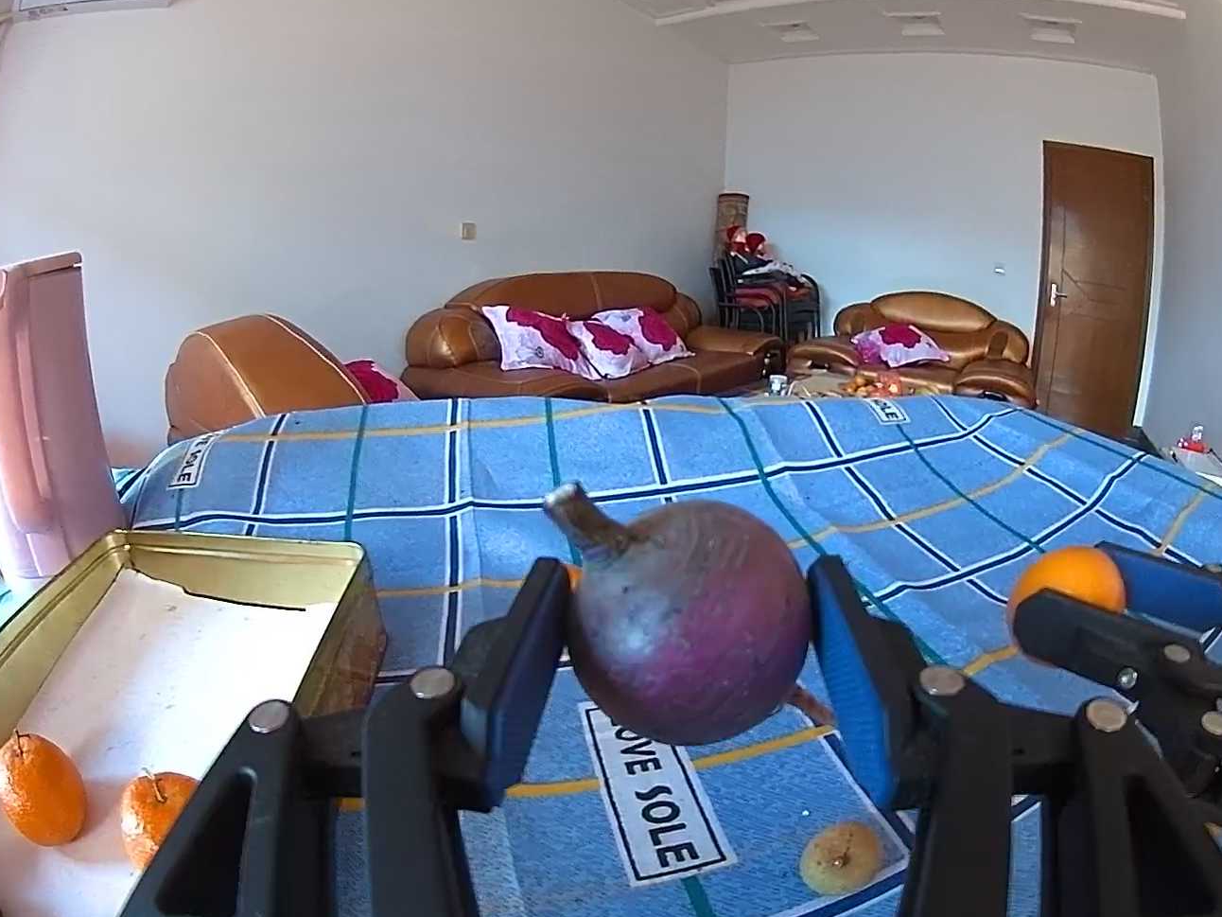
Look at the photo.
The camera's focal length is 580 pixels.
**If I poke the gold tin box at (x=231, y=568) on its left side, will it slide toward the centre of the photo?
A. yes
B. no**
A

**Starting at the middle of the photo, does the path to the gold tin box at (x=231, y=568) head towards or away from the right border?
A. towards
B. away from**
B

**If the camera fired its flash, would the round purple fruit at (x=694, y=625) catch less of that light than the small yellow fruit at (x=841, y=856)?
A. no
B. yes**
A

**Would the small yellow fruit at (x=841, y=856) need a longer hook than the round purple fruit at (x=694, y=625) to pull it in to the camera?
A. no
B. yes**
B

